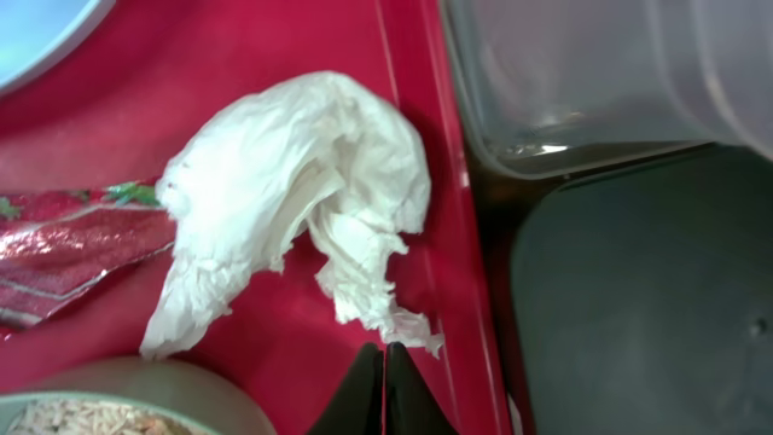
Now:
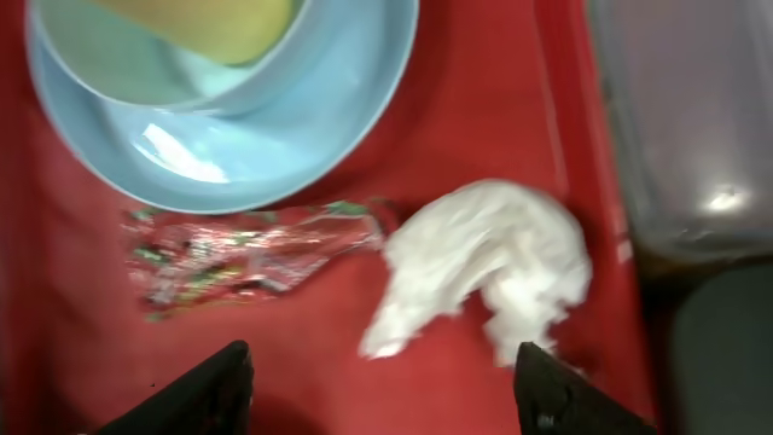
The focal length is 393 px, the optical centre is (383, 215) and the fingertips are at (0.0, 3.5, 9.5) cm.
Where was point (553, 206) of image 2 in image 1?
[390, 105]
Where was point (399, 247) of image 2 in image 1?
[182, 180]
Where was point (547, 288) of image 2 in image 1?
[387, 217]
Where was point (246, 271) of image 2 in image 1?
out of view
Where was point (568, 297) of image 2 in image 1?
[409, 227]
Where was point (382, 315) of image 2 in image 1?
[172, 292]
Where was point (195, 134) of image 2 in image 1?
out of view
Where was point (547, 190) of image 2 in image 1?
[381, 94]
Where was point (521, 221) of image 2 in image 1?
[354, 126]
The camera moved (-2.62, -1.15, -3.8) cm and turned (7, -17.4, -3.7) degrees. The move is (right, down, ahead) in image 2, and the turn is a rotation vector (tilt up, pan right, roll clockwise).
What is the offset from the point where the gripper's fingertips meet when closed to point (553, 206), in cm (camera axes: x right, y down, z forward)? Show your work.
In image 1: (390, 105)
Lens distortion: small
With the camera's turn undone = (390, 105) rotated by (-7, 17.4, 3.7) degrees = (518, 156)
Shift in y = 156 - 206 = -50 px
Pixels from centre = 156 - 215 = -59 px
Depth = (focal length · move down - pixels from centre · move ahead) / shift = (393 · (-1.15) - (-59) · (-3.8)) / (-50) = (-451.95 - 224.2) / (-50) = -676.15 / (-50) = 13.5 cm
Right of the camera = (x - centre x) · depth / focal length = (553 - 383) · 13.5 / 393 = 5.8 cm
Down from the camera = (y - centre y) · depth / focal length = (206 - 215) · 13.5 / 393 = -0.3 cm
Offset = (right, down, depth) - fingertips = (5.8, -0.3, 13.5) - (0.0, 3.5, 9.5) = (5.8, -3.8, 4.0) cm
Is that point where the fingertips would close? no
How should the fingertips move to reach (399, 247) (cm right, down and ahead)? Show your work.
In image 1: (182, 180)
Lens distortion: small
With the camera's turn undone = (182, 180) rotated by (-7, 17.4, 3.7) degrees = (317, 222)
Shift in x = 317 - 399 = -82 px
Pixels from centre = 317 - 383 = -66 px
Depth = (focal length · move right - pixels from centre · move ahead) / shift = (393 · (-2.62) - (-66) · (-3.8)) / (-82) = (-1029.66 - 250.8) / (-82) = -1280.46 / (-82) = 15.6 cm
Right of the camera = (x - centre x) · depth / focal length = (399 - 383) · 15.6 / 393 = 0.6 cm
Down from the camera = (y - centre y) · depth / focal length = (247 - 215) · 15.6 / 393 = 1.3 cm
Offset = (right, down, depth) - fingertips = (0.6, 1.3, 15.6) - (0.0, 3.5, 9.5) = (0.6, -2.2, 6.1) cm
Is that point where the fingertips would close? no
